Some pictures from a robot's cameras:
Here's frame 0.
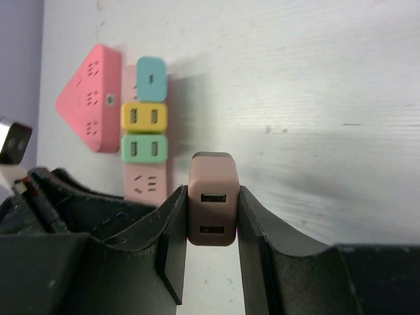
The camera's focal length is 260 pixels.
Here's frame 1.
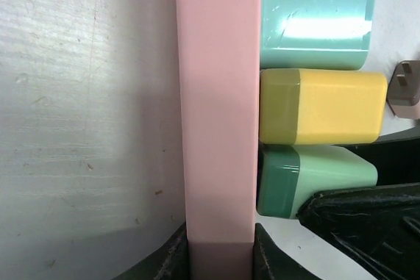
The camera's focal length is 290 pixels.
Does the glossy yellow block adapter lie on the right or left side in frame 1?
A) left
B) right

B

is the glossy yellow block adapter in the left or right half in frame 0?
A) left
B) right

A

